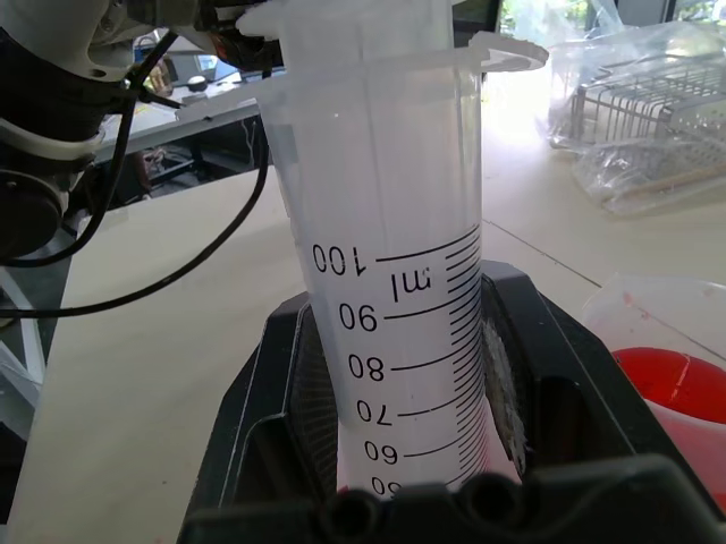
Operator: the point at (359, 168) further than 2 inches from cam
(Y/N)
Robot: Y
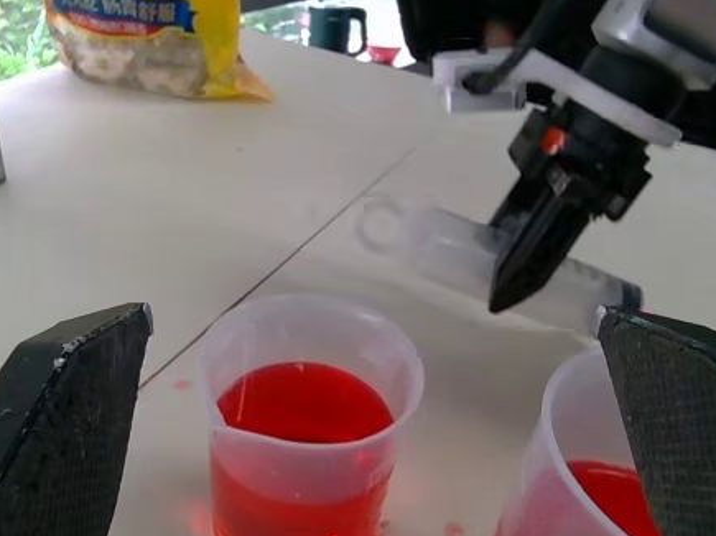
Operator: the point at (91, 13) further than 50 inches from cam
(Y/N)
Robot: N
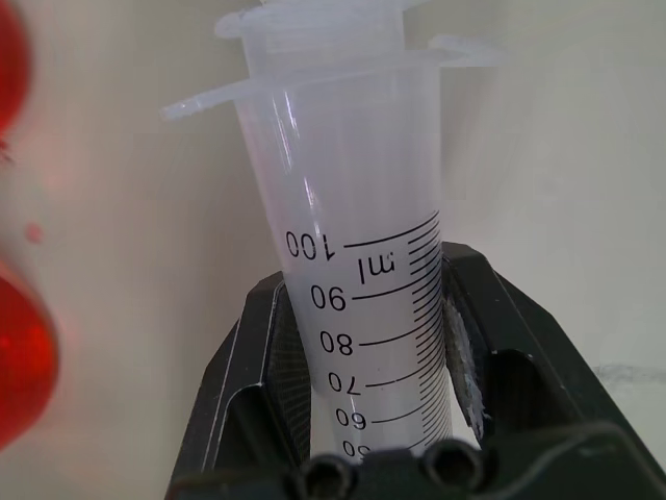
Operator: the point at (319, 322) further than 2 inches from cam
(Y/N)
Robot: Y
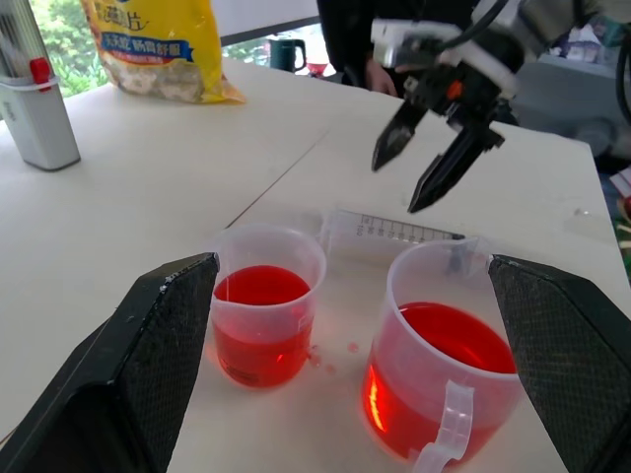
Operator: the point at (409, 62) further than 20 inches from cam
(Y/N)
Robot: N
